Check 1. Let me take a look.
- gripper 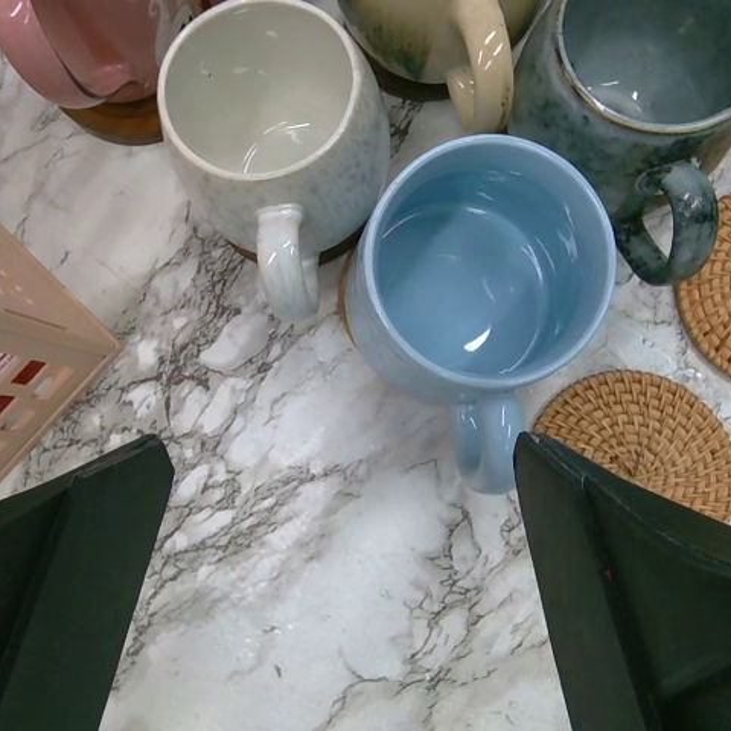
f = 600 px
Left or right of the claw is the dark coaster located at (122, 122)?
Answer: Left.
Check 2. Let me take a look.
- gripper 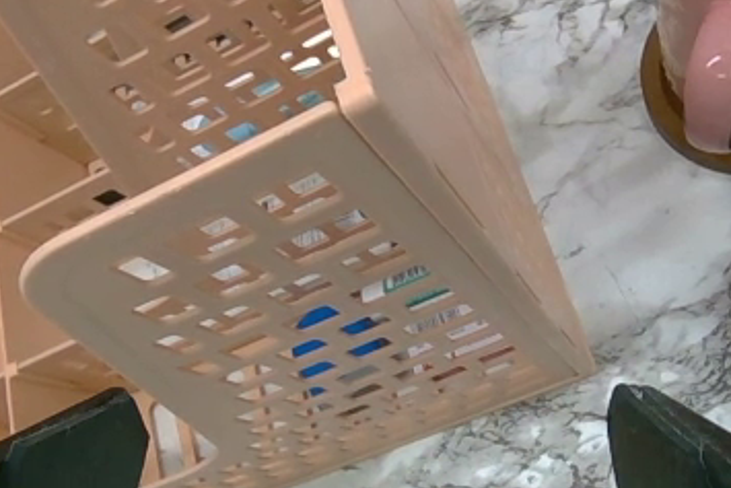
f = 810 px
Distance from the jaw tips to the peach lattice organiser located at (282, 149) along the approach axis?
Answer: Around 31mm.
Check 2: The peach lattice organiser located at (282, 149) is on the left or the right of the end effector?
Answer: Left.
